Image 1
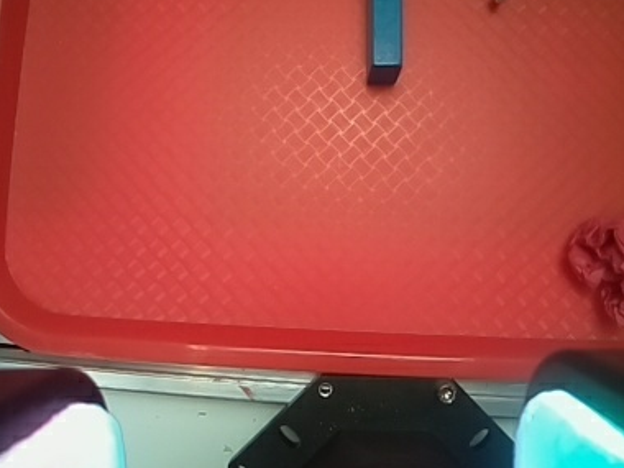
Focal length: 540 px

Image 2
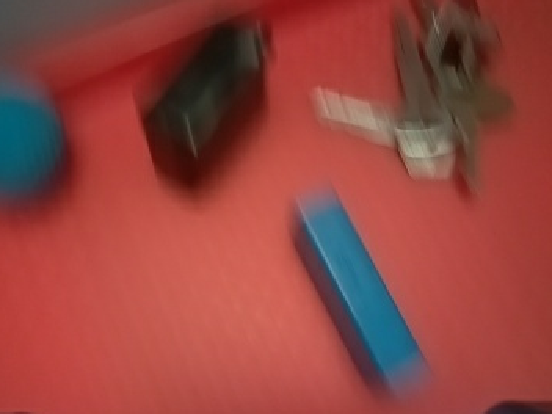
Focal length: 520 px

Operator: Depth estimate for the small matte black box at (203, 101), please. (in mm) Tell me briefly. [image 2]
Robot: From the lens, the small matte black box at (203, 101) is about 161 mm away.
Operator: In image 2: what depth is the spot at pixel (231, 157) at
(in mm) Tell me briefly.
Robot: The spot at pixel (231, 157) is at a depth of 199 mm.
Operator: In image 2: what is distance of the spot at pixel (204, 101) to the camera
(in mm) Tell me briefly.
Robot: Measured from the camera, the spot at pixel (204, 101) is 161 mm away.
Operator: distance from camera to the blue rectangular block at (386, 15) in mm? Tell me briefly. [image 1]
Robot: The camera is separated from the blue rectangular block at (386, 15) by 253 mm.
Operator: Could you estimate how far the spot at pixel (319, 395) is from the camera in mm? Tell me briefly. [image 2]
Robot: The distance from the camera to the spot at pixel (319, 395) is 175 mm.
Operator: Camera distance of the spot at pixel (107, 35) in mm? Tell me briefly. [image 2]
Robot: From where the picture was taken, the spot at pixel (107, 35) is about 200 mm away.
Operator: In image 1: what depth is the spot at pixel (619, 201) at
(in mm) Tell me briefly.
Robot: Along the camera's viewing axis, the spot at pixel (619, 201) is 279 mm out.
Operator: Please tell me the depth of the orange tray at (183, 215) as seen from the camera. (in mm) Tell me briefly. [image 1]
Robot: The range from the camera to the orange tray at (183, 215) is 279 mm.
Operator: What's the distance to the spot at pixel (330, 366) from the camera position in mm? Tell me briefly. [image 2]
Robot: The spot at pixel (330, 366) lies at roughly 178 mm from the camera.
